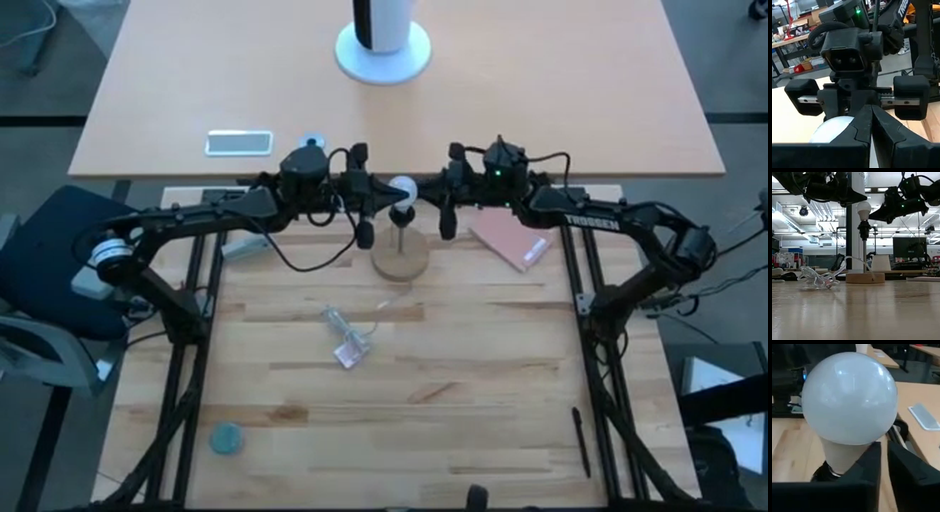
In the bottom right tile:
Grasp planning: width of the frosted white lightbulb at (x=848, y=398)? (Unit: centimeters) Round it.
6

